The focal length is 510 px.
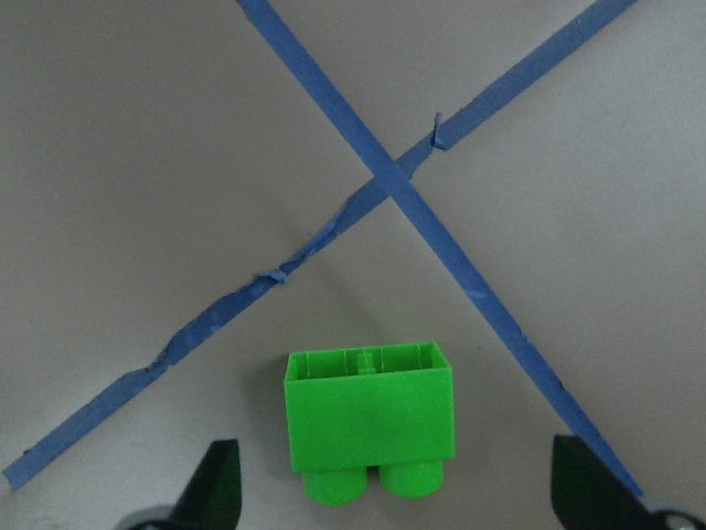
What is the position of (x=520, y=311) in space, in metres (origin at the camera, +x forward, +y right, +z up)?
(0.219, 0.070, -0.020)

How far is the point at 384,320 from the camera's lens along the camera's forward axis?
21.6cm

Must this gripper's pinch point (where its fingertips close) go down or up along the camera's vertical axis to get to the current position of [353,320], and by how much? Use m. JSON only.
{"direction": "up", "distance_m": 0.034}

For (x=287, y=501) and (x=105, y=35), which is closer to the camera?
(x=105, y=35)

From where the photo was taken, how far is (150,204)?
0.204 metres

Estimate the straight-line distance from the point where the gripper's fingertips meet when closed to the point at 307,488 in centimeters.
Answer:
5.9

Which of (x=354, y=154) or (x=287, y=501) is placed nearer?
(x=354, y=154)

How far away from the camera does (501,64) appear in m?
0.202

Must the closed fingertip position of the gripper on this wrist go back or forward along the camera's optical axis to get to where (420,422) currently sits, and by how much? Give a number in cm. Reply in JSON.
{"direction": "forward", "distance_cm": 3.0}

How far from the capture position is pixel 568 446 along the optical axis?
0.447ft

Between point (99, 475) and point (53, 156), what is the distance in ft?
0.443

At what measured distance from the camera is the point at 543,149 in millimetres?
208

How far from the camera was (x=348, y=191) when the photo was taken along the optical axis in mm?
207

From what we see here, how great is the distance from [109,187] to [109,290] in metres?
0.042

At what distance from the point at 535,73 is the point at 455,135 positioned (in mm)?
40

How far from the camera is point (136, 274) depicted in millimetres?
208

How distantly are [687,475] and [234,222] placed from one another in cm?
23.4

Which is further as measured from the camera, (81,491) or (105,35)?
(81,491)

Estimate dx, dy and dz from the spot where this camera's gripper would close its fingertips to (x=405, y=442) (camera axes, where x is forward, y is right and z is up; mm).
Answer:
(31, 7, -8)

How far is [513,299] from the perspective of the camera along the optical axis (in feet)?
0.714

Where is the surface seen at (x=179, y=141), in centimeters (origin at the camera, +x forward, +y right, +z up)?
(20.0, -6.9, 4.8)

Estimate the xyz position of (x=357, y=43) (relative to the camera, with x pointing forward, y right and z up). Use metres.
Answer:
(0.198, 0.001, 0.086)

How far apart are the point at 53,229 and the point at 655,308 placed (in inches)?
9.95

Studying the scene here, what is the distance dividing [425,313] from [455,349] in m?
0.021

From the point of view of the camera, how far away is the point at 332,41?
0.649ft
